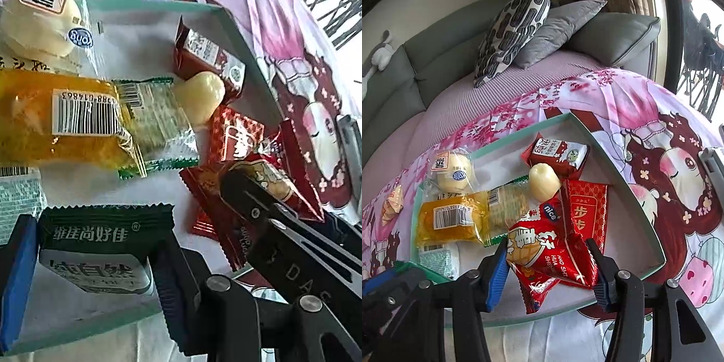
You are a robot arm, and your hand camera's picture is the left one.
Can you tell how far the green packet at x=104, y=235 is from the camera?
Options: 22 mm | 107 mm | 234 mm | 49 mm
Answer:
107 mm
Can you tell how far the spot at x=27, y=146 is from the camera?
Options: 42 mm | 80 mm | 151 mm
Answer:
151 mm
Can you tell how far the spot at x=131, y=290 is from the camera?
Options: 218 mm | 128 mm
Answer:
128 mm
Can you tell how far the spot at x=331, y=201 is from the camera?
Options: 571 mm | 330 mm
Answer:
330 mm
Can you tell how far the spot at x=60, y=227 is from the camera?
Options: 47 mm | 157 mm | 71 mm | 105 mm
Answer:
105 mm
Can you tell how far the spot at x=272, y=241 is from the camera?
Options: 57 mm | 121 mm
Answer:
121 mm
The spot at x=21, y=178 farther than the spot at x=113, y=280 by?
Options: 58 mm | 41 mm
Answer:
41 mm
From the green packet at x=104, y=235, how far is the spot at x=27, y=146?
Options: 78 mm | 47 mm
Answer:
78 mm
